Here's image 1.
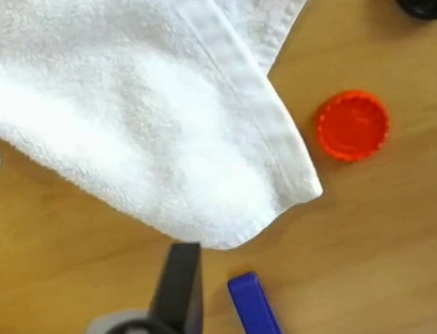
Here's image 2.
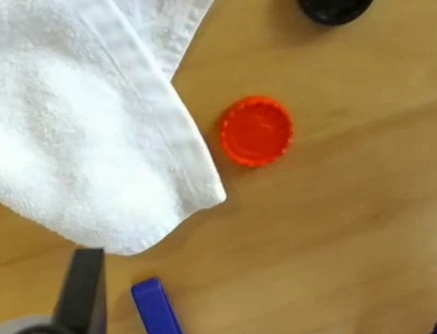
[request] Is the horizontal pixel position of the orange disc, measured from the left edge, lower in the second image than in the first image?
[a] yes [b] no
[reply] [a] yes
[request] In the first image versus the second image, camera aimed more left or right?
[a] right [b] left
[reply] [b] left
